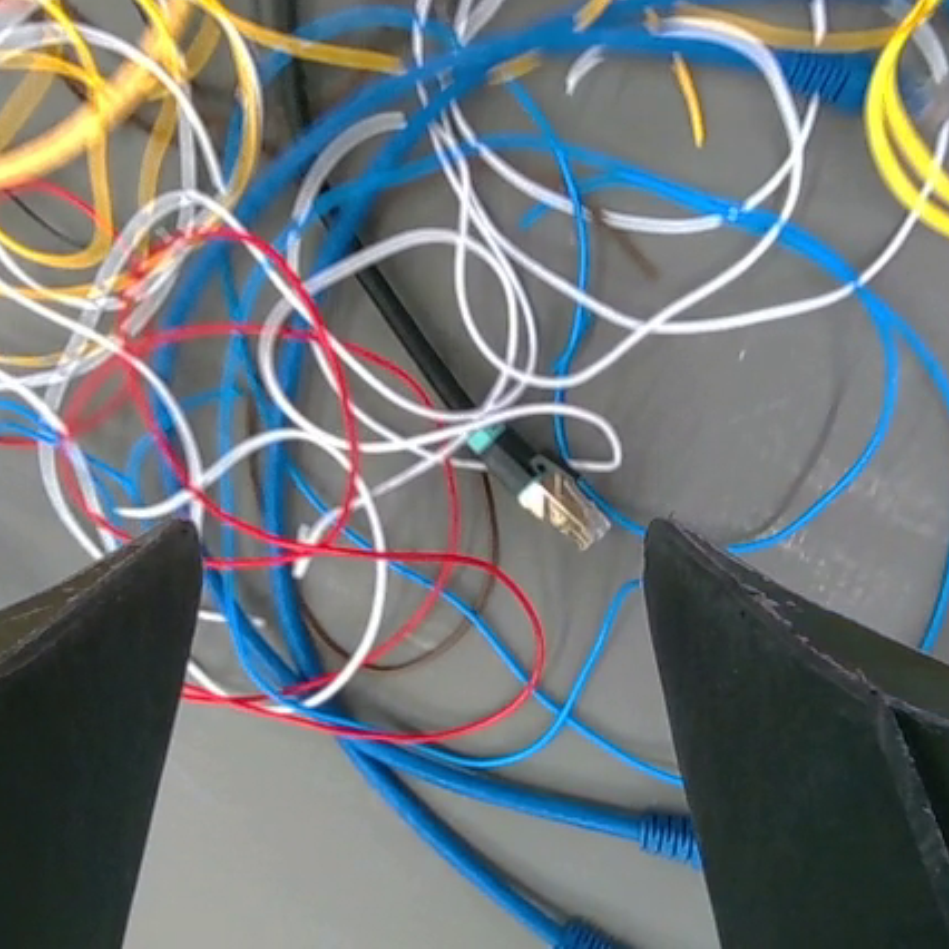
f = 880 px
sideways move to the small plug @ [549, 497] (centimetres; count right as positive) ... +3.2
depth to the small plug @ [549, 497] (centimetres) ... 23.4
